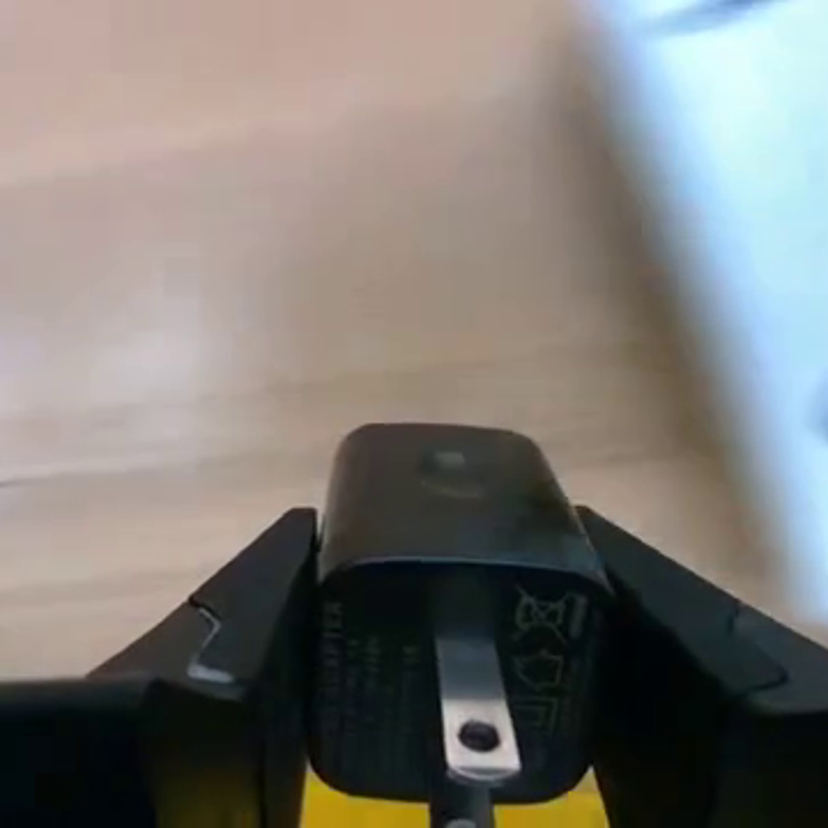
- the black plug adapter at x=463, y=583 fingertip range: 0.035 m.
